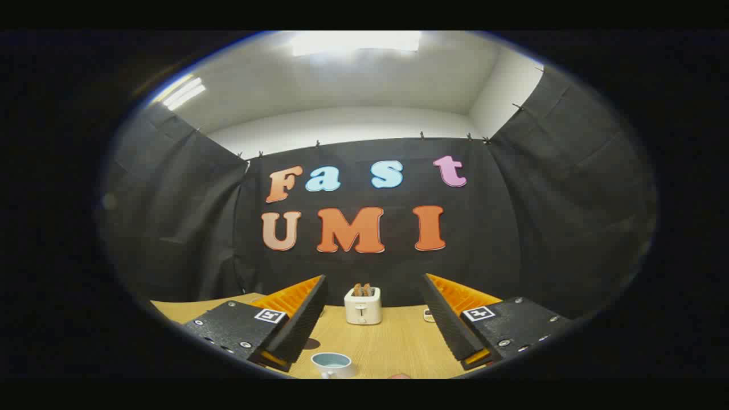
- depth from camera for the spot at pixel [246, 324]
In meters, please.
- 0.054 m.
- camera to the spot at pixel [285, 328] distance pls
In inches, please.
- 2.5 in.
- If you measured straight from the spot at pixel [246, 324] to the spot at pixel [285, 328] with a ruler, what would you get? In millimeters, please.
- 19 mm.
